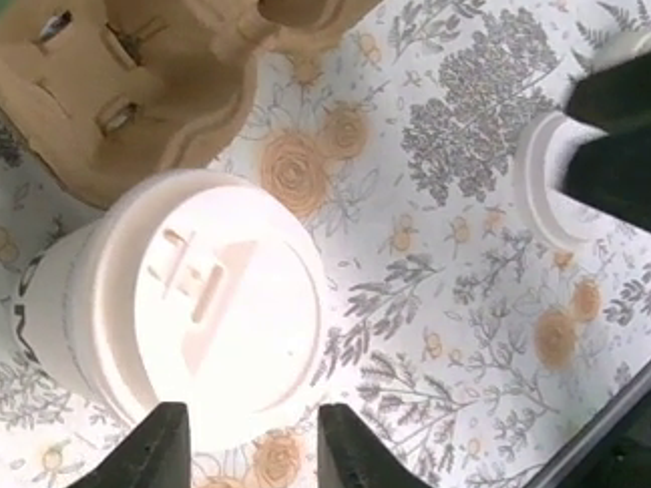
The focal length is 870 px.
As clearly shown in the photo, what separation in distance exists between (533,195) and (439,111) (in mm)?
85

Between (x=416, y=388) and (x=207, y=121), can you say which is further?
(x=416, y=388)

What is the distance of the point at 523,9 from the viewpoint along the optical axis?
55.6 centimetres

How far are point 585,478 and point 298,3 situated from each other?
0.347 m

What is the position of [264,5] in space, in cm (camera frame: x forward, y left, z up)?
(41.6, 3.0, 11.3)

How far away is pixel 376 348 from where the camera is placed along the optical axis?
462mm

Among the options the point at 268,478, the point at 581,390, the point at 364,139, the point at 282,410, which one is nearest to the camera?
the point at 282,410

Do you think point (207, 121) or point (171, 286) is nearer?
point (171, 286)

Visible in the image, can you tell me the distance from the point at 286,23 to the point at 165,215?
0.573 ft

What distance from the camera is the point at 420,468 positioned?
475 mm

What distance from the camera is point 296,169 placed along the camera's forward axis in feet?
1.434

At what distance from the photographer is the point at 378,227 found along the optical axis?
46.9cm

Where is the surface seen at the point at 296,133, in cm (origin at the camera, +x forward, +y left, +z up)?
(43.9, 1.6, 5.5)

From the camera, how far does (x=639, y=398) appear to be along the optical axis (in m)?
0.604

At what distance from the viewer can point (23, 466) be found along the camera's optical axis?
0.340 m

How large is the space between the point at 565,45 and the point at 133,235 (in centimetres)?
41.4

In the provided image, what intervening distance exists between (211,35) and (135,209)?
129 mm

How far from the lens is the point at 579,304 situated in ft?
1.879

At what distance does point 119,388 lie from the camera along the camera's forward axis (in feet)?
0.809

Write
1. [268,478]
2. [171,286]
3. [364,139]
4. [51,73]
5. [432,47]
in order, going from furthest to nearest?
[432,47], [364,139], [268,478], [51,73], [171,286]

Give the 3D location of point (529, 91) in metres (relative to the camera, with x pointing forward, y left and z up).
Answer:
(0.555, -0.126, 0.094)

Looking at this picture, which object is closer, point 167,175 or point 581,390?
point 167,175

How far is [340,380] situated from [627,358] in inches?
10.01
